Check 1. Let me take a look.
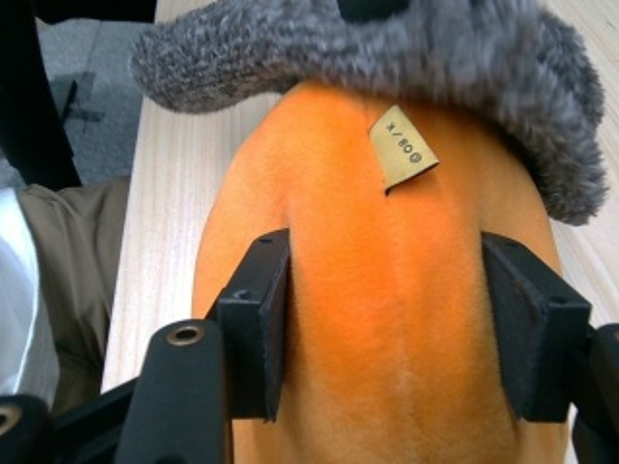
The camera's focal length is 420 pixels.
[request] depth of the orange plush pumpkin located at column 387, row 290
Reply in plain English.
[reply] 7.8 centimeters, roughly.
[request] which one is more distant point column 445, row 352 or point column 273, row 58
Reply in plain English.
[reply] Point column 273, row 58.
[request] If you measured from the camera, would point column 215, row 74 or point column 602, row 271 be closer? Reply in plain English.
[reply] Point column 215, row 74 is the nearer one.
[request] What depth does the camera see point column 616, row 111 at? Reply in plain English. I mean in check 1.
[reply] That's 25.0 centimeters.
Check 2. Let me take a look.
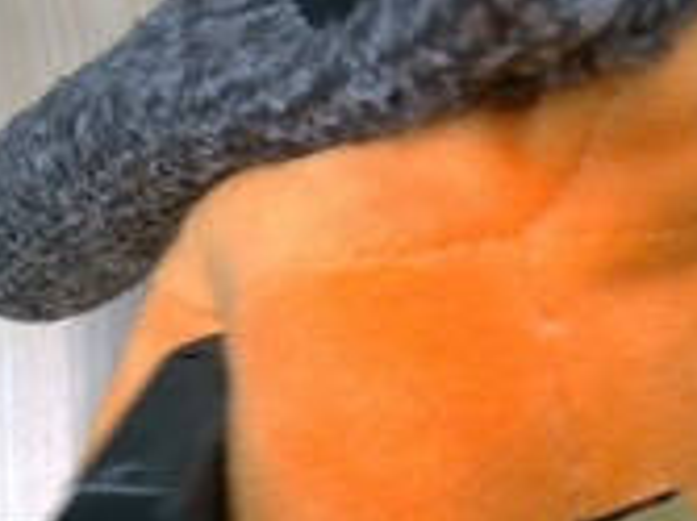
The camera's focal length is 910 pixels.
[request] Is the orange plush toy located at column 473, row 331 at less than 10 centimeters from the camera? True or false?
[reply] true
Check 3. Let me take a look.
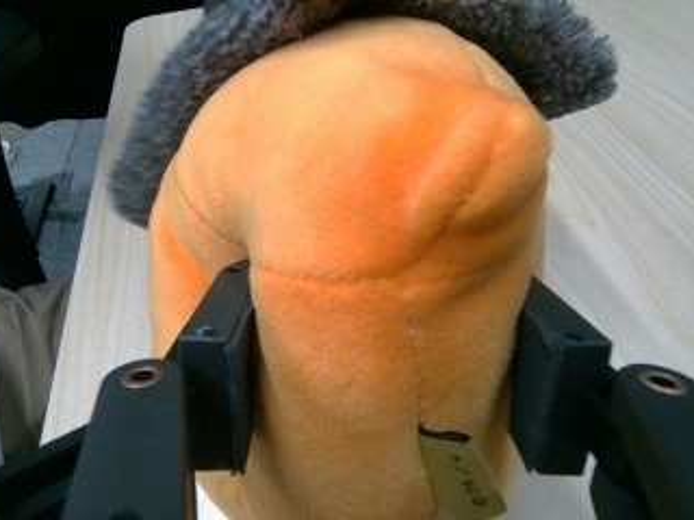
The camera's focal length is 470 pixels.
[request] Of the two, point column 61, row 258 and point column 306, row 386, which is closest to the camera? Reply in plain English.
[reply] Point column 306, row 386 is the nearer one.
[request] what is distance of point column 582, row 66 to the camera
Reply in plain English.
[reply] Close to 12.9 centimeters.
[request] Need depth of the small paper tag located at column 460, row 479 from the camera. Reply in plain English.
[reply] Somewhere near 7.7 centimeters.
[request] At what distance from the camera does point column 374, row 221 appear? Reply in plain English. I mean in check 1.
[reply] The camera is 8.2 centimeters from point column 374, row 221.
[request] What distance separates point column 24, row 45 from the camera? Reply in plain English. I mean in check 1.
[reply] Looks like 37.5 centimeters.
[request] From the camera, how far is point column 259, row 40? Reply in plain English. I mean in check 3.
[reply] I'd say 11.0 centimeters.
